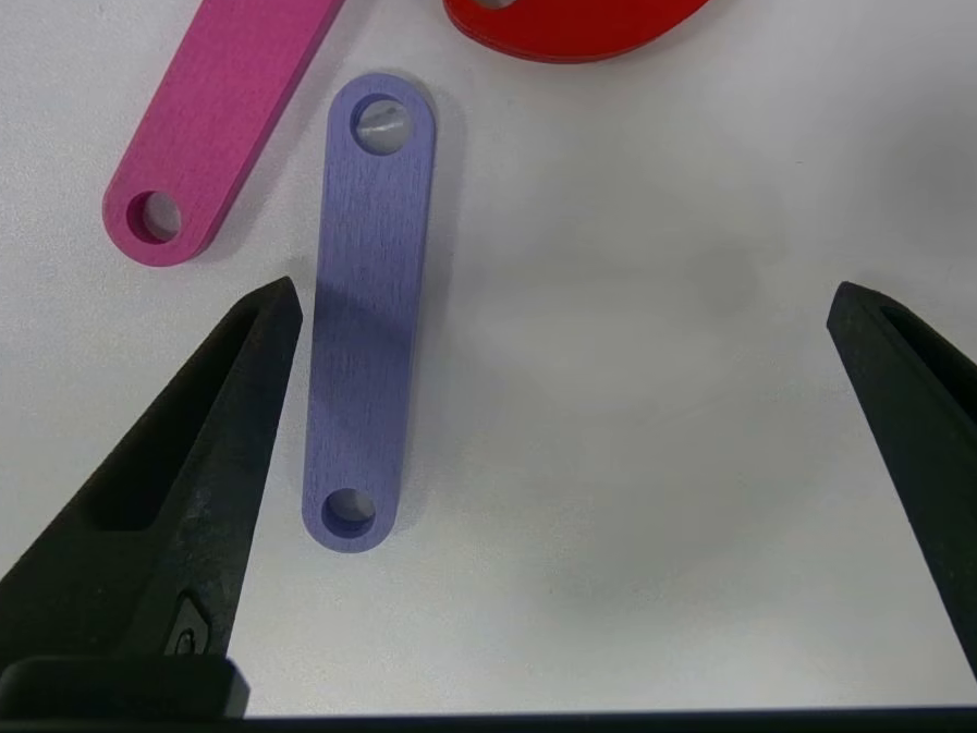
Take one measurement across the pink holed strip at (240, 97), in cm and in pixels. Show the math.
Actual span ≈ 2.0 cm
Edge pixels: (171, 60), (279, 119)
Apparent span = √((279 − 171)² + (119 − 60)²) = 123 px
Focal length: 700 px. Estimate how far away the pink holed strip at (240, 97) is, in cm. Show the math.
Distance = focal length × actual span ÷ apparent span = 700 × 2.0 ÷ 123 = 11.4 cm
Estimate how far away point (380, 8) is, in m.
0.122
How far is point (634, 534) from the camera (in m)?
0.144
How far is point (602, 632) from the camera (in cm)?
14.8
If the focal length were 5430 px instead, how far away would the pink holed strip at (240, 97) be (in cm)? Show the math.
Distance = focal length × actual span ÷ apparent span = 5430 × 2.0 ÷ 123 = 88.3 cm
